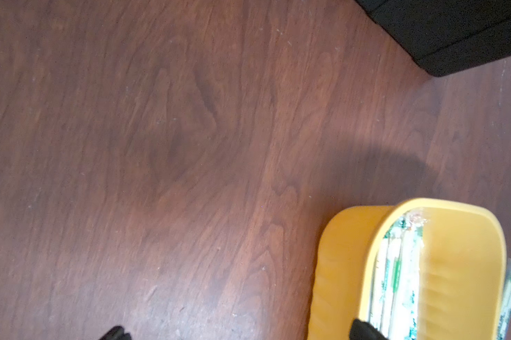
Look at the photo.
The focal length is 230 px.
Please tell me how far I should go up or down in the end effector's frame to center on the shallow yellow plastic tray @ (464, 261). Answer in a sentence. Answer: For the arm to point straight at the shallow yellow plastic tray @ (464, 261), its up/down shift in the tool frame is 65 mm down.
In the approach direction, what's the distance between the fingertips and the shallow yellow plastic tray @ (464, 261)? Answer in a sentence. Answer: The forward offset of the shallow yellow plastic tray @ (464, 261) from the gripper's fingertips along the gripper's pointing direction is 111 mm.
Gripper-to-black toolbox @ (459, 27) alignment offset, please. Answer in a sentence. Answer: Lining the jaws up with the black toolbox @ (459, 27) requires a translation of 174 mm to the right and 117 mm up.
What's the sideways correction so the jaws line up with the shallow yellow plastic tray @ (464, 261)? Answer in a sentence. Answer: Relative to the jaws, the side-to-side position of the shallow yellow plastic tray @ (464, 261) is 212 mm to the right.
